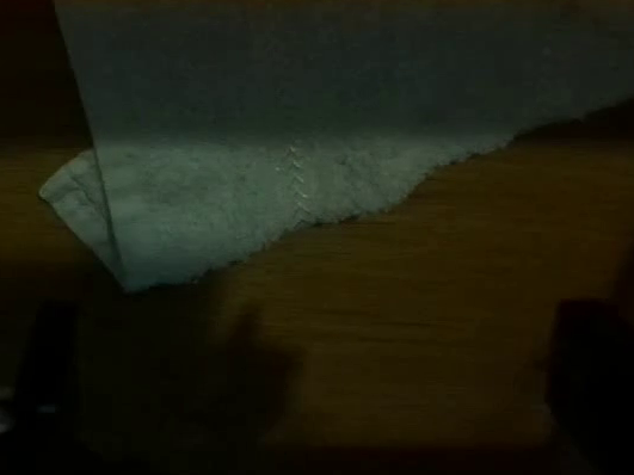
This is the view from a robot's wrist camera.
[request] Measured from the camera, is pixel <222, 325> farther than pixel <395, 90>? (Y/N)
[reply] Y
[request] Distance of pixel <148, 28> from the lens? In centimeters, please.
[reply] Approximately 29.1 centimeters.
[request] In this picture, how far from the camera is the pale towel seen at <318, 98>? In centimeters, please.
[reply] It's roughly 31.7 centimeters from the lens.
[request] Seen from the camera, which is farther off, pixel <503, 6> or pixel <219, 365>?
[reply] Pixel <219, 365>.
[request] I want to know how far pixel <475, 22> is from the pale towel seen at <318, 98>. In centimeters, please.
[reply] roughly 5.8 centimeters
[request] How far apart, point to point, are pixel <222, 325> and pixel <395, 90>? In centimeters, please.
[reply] ~13.5 centimeters
